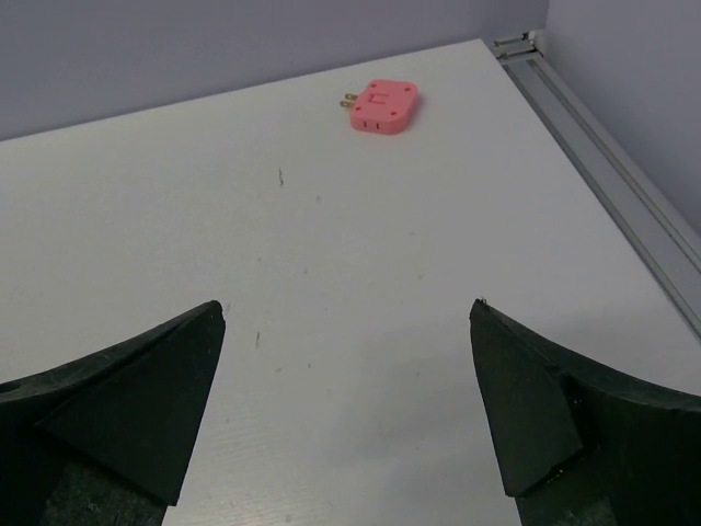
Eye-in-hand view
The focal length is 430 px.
Estimate depth: point x=491, y=461. [inches]

Along the camera's viewing axis, point x=491, y=461 is 9.1 in out.

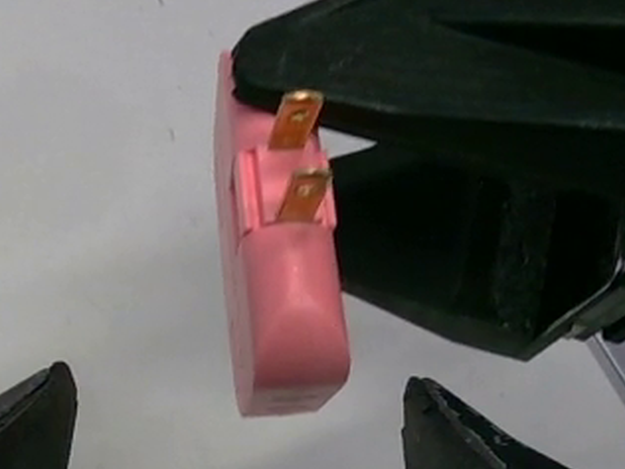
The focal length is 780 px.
Estimate depth: point x=271, y=135. [inches]

Along the camera's viewing axis, point x=271, y=135 is 5.1 in out.

